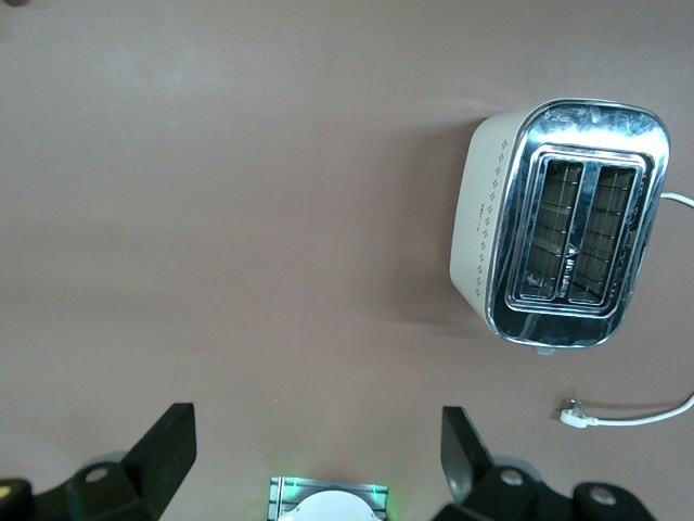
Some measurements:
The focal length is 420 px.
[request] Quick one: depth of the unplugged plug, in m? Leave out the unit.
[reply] 0.653
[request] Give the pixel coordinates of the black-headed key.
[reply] not in the image
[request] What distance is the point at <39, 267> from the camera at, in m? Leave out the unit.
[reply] 0.591
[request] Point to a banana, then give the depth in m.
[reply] not in this picture
